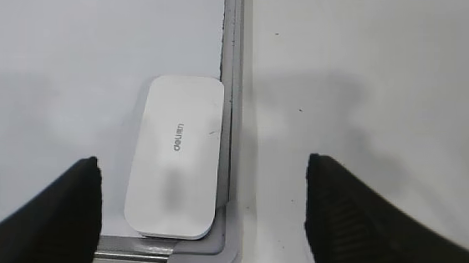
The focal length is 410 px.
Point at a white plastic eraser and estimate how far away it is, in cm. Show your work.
Location: (171, 195)
Edges: (135, 153), (217, 159)
Size in the image = √((217 - 135)² + (159 - 153)²) = 82 px
Actual size ≈ 5.7 cm
Distance = focal length × actual size / size in the image = 410 × 5.7 / 82 = 28.5 cm
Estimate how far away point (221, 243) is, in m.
0.275
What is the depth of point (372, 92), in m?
0.361
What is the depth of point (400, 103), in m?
0.354
